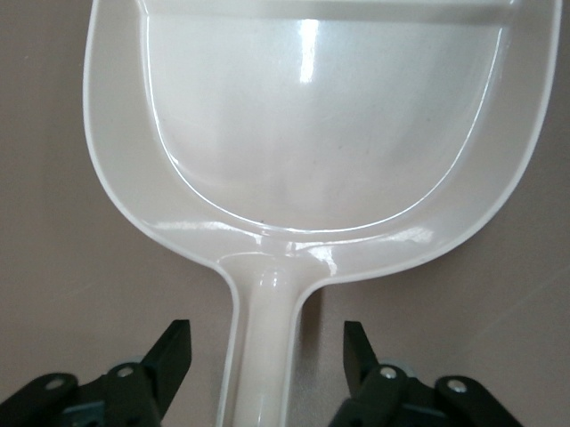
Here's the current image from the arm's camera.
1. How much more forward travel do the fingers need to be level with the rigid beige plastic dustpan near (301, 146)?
around 52 mm
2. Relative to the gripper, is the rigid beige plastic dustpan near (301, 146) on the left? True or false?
false
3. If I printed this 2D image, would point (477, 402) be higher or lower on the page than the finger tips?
lower
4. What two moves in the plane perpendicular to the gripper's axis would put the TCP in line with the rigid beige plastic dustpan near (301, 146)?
right: 18 mm, up: 101 mm
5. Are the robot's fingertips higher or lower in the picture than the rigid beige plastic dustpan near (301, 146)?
lower
